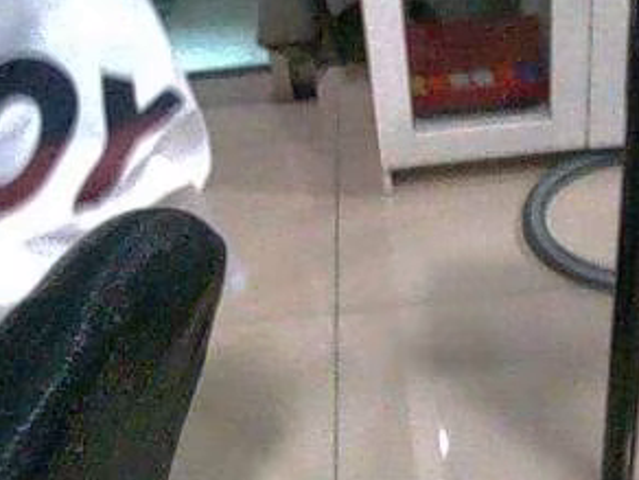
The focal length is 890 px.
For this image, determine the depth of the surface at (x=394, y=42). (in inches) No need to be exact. 50 in
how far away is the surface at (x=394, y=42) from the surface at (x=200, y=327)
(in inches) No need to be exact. 48 in
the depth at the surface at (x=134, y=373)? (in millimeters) 80 mm
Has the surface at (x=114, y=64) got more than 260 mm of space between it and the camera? yep
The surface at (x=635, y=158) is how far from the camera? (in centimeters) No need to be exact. 46 cm
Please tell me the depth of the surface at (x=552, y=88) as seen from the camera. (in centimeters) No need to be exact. 130 cm
